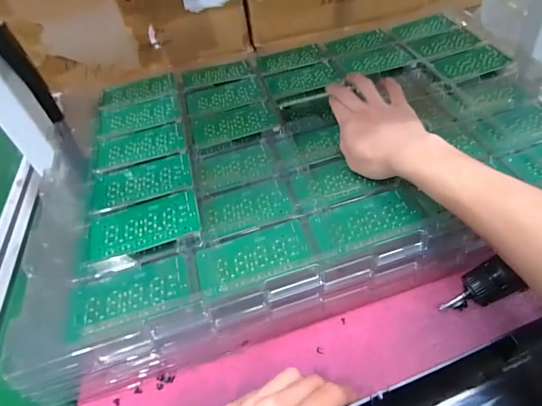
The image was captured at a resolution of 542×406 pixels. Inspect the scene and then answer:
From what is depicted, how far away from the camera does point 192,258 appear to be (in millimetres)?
395

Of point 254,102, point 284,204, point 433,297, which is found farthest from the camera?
point 254,102

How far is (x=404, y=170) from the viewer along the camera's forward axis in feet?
1.18

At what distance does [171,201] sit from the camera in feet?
1.42

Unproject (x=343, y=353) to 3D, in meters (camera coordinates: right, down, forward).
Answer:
(0.068, 0.140, 0.362)

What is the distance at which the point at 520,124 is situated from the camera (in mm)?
452

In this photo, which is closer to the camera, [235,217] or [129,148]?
[235,217]

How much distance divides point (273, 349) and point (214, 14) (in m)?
0.88

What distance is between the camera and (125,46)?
1004 millimetres

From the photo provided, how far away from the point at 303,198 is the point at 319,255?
7.6 cm

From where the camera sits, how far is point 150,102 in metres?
0.58

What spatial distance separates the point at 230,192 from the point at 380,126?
180 millimetres

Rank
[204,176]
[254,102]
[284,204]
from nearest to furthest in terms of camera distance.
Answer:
1. [284,204]
2. [204,176]
3. [254,102]

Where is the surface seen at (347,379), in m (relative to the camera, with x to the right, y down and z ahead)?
(0.069, 0.156, 0.345)

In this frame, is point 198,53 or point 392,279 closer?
point 392,279

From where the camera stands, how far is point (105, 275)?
1.296ft

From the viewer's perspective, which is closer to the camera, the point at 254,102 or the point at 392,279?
the point at 392,279

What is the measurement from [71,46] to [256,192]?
0.78 meters

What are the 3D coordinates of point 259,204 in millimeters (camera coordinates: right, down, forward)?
(-11, 2, 432)

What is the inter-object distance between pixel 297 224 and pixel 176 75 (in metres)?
0.35

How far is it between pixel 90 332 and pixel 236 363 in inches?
5.05

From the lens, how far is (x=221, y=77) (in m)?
0.61

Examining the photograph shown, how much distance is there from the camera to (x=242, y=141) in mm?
505
